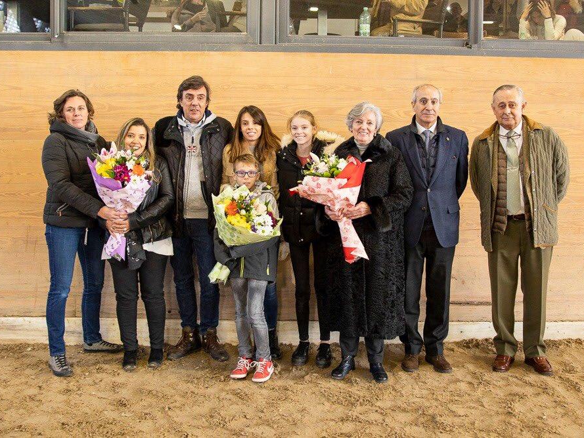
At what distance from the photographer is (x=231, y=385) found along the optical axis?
2.95m

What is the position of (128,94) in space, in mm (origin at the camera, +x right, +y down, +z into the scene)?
(-1150, -878, 3682)

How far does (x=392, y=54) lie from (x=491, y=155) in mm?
1088

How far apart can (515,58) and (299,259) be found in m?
2.11

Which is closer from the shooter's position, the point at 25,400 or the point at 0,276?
the point at 25,400

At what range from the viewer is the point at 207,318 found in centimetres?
339

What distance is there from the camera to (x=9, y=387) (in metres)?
2.97

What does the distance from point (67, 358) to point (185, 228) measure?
1.15 m

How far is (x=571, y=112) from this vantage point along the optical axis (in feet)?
12.0

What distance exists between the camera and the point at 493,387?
2922 mm

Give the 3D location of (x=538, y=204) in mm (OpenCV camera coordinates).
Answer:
(1441, -84, 3021)

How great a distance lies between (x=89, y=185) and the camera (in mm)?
3156

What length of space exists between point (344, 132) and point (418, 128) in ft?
2.24

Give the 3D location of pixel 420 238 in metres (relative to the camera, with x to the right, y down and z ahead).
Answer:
(0.76, 0.11, 3.07)

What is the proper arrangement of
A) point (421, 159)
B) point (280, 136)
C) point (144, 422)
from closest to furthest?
point (144, 422) < point (421, 159) < point (280, 136)

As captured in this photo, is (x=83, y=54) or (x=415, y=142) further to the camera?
(x=83, y=54)

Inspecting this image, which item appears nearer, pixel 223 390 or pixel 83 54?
pixel 223 390

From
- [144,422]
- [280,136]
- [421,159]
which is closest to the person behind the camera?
[144,422]

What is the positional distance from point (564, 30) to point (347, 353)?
2.81m

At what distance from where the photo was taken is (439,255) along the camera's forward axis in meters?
3.06

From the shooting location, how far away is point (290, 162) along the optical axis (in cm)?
314

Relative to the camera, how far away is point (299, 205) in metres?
3.12

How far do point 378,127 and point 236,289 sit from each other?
4.09ft
